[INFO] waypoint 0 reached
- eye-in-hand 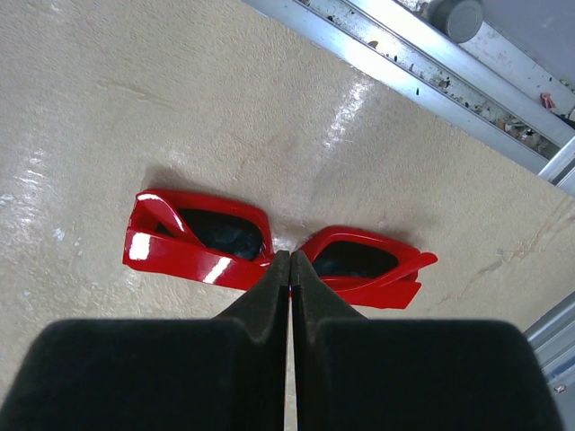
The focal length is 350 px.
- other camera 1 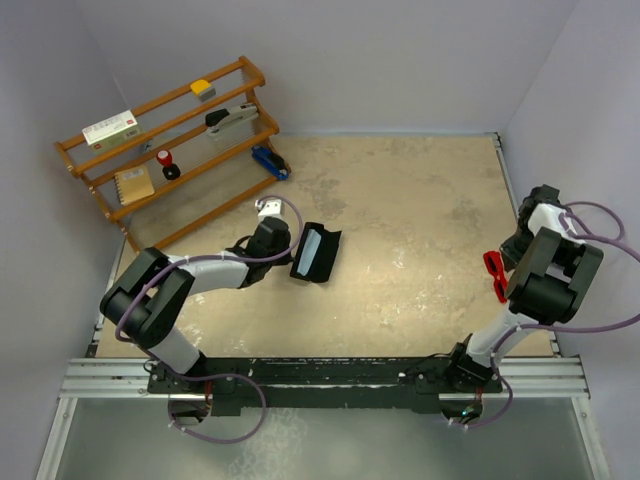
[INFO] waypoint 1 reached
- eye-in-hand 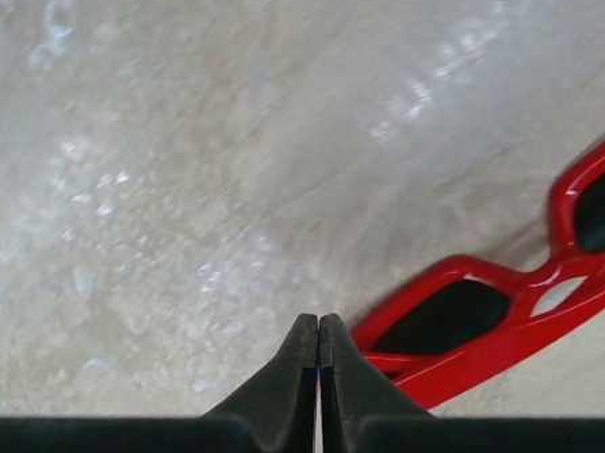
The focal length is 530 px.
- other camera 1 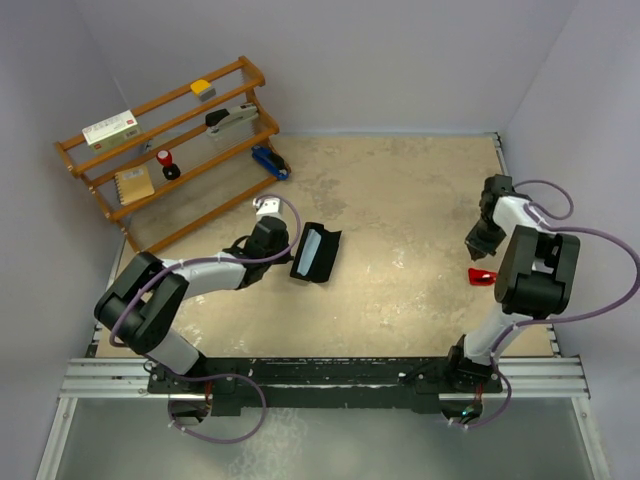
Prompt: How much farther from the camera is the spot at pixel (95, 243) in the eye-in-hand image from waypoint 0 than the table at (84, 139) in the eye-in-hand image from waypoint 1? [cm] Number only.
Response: 2.6

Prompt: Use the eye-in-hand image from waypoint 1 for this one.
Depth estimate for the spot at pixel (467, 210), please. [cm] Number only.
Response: 15.5

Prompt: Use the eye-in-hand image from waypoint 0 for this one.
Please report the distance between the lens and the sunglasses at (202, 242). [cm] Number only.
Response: 15.4

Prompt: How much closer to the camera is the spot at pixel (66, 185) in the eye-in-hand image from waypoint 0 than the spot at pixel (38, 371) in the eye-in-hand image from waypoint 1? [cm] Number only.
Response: 3.0

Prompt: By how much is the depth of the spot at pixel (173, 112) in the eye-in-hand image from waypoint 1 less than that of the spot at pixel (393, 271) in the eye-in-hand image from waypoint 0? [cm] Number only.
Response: 3.9

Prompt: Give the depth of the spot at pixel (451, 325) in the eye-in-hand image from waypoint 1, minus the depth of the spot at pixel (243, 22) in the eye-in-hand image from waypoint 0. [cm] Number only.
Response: 4.7

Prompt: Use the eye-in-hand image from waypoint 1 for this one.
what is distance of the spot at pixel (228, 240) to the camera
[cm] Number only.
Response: 15.4

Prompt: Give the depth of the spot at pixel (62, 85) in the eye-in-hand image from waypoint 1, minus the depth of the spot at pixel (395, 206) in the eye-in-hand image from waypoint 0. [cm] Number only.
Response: -4.6

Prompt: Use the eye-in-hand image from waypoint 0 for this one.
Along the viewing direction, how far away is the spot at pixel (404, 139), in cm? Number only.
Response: 15.5

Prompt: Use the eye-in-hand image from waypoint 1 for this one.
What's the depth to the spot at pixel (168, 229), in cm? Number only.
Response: 15.1

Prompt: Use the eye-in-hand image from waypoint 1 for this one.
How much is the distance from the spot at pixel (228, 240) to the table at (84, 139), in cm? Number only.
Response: 4.5

